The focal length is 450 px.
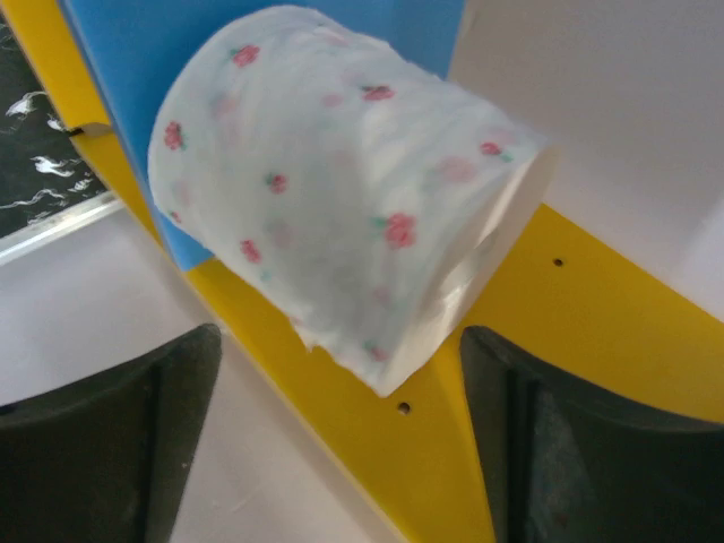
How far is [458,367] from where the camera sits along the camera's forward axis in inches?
8.34

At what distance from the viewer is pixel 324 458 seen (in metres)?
0.263

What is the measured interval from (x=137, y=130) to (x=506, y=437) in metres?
0.156

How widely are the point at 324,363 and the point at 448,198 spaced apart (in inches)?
4.79

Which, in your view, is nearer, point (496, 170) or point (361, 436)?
point (496, 170)

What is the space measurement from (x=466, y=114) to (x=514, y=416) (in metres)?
0.080

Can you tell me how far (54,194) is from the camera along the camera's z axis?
30.4 cm

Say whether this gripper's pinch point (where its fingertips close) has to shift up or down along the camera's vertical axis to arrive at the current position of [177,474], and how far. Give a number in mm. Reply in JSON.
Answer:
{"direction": "down", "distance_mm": 32}

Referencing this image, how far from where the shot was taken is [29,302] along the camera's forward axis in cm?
31.9

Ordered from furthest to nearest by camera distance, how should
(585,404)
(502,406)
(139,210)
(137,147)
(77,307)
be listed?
(77,307) → (139,210) → (137,147) → (502,406) → (585,404)

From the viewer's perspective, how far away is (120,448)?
3.22 inches

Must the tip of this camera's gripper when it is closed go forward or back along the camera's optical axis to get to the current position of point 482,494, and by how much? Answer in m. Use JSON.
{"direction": "forward", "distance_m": 0.031}

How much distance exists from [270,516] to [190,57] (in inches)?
9.04

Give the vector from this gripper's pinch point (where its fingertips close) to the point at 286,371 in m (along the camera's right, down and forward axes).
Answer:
(-0.027, 0.028, 0.058)

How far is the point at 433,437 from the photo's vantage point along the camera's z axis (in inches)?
7.59

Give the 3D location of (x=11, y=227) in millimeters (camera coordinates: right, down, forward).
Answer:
(-239, -32, 299)

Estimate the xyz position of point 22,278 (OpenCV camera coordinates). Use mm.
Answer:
(-252, 2, 325)

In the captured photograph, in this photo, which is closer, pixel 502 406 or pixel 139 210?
pixel 502 406

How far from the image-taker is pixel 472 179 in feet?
0.369

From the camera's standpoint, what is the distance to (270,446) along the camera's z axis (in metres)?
0.267

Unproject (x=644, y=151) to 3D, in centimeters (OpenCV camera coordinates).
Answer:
(17.3, -7.7, 27.1)

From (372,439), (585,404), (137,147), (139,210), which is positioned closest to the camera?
(585,404)

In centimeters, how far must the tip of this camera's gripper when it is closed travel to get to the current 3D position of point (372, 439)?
6.9

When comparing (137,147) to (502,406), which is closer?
(502,406)

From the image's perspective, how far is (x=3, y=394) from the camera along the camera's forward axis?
0.280 metres

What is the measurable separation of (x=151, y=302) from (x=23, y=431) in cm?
28.7

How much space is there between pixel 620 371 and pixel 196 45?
23.1cm
